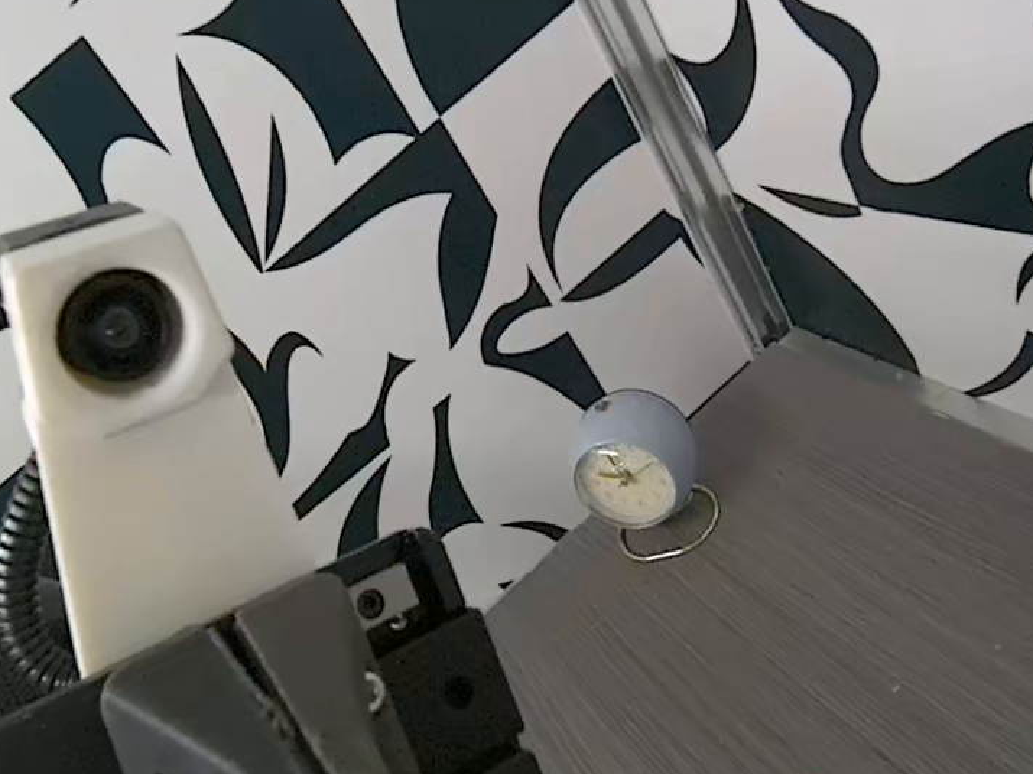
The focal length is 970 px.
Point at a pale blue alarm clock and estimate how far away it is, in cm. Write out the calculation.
Pixel: (632, 467)
Endpoints: (579, 497), (696, 454)
Apparent size = √((696 - 579)² + (497 - 454)²) = 125 px
True size ≈ 8.5 cm
Distance = focal length × true size / apparent size = 970 × 8.5 / 125 = 66.0 cm
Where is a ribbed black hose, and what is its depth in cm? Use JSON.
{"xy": [25, 654], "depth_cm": 22.3}
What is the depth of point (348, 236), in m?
0.693
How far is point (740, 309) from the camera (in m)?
0.819
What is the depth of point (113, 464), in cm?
18.3
